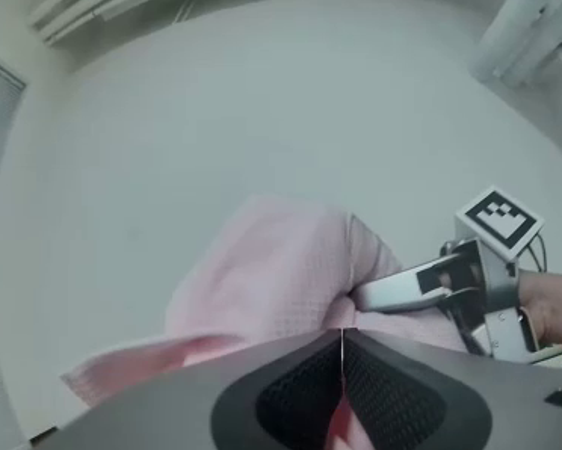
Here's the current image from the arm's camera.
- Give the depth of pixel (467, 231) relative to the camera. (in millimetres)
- The camera is 150 mm from pixel (467, 231).
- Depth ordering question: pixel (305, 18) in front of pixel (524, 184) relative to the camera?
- No.
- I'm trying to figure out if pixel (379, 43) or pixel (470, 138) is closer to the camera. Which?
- That would be pixel (470, 138).
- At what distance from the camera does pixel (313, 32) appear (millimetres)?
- I'd say 873 mm.
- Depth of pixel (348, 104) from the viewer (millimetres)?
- 776 mm or so.
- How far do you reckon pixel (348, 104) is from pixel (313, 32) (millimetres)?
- 477 mm or so.
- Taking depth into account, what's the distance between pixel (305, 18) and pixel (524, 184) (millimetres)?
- Around 1280 mm, point to point.
